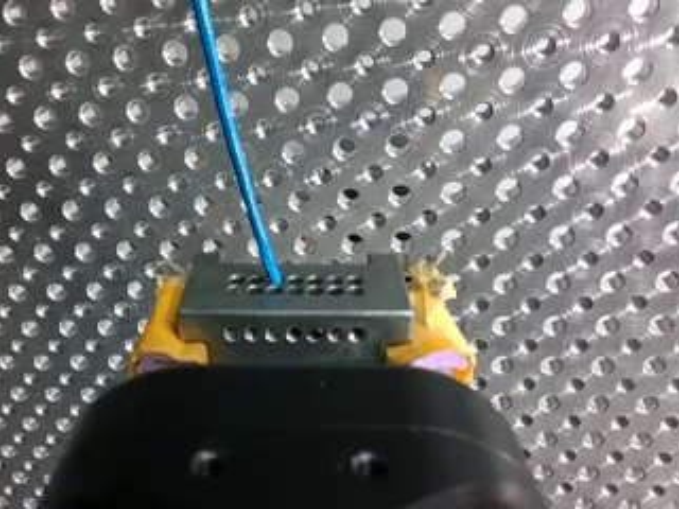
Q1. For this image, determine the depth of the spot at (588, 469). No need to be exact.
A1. around 30 centimeters

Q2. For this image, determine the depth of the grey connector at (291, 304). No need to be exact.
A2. around 12 centimeters

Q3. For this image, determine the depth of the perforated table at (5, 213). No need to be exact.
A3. around 27 centimeters

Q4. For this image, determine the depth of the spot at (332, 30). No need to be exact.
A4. around 23 centimeters

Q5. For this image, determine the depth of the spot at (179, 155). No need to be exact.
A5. around 25 centimeters

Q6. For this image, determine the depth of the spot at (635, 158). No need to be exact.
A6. around 23 centimeters

